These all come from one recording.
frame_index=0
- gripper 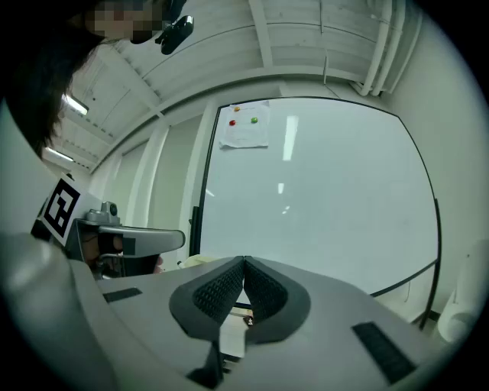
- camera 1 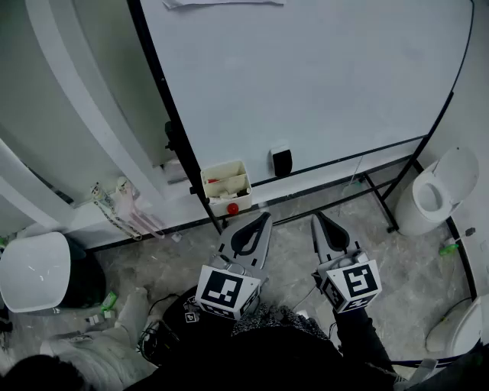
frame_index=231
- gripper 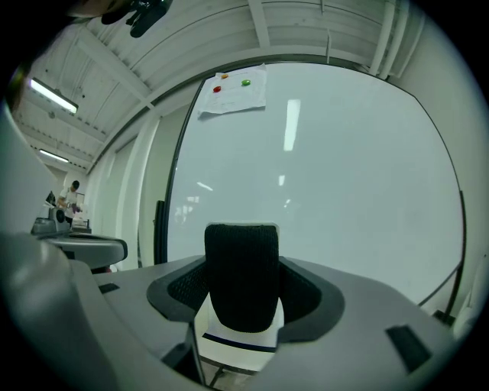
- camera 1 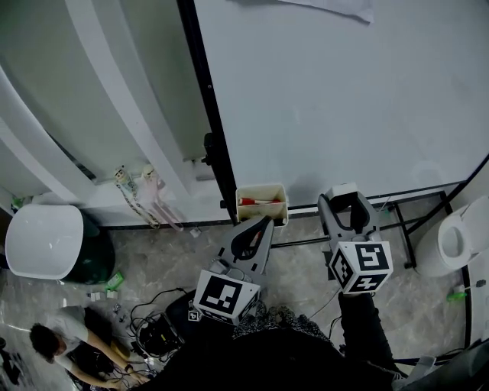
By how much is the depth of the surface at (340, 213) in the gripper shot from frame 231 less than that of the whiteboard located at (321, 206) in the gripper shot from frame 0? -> 15.5 centimetres
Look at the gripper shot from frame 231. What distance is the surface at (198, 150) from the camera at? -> around 26.3 centimetres
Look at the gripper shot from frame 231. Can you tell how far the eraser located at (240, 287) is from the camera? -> around 7.4 centimetres
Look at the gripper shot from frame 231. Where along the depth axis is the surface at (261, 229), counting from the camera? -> around 8.4 centimetres
